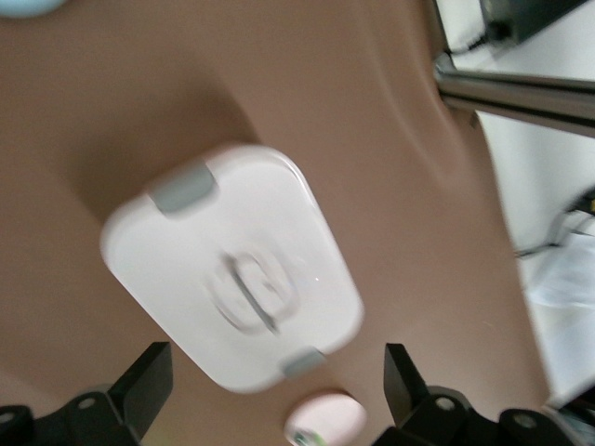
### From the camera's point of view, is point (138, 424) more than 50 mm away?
yes

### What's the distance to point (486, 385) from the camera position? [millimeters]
~986 mm

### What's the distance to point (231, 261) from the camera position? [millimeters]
~425 mm

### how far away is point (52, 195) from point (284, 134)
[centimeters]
~32.7 cm

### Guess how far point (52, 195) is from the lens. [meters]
~0.480 m

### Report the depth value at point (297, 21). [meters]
~0.472 m

